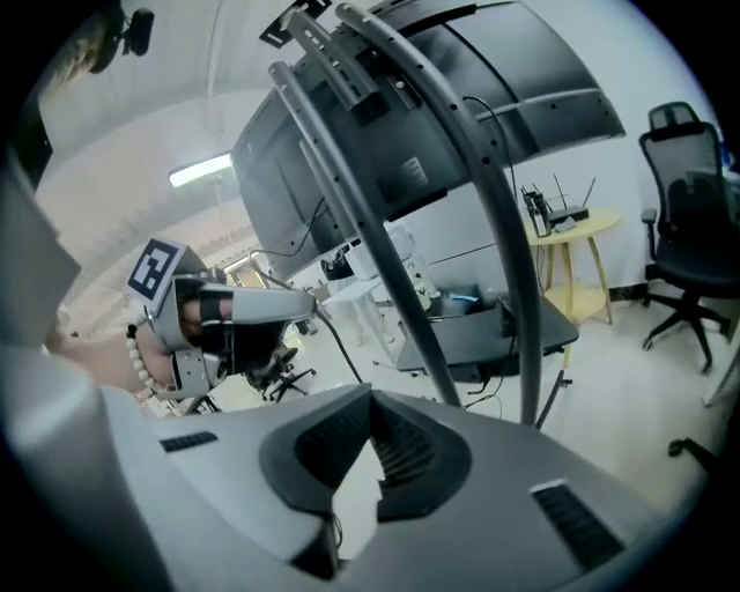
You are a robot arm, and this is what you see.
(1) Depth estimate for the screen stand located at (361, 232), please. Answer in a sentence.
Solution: It's 29.9 cm away.
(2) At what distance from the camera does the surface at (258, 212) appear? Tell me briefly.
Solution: About 57.6 cm from the camera.
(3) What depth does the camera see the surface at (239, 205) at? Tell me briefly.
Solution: About 267.3 cm from the camera.
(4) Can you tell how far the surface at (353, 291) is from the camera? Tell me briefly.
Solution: Maybe 119.1 cm.
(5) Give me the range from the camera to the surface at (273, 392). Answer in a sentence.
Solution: The depth is 178.7 cm.
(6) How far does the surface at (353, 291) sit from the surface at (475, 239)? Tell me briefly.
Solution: roughly 85.8 cm
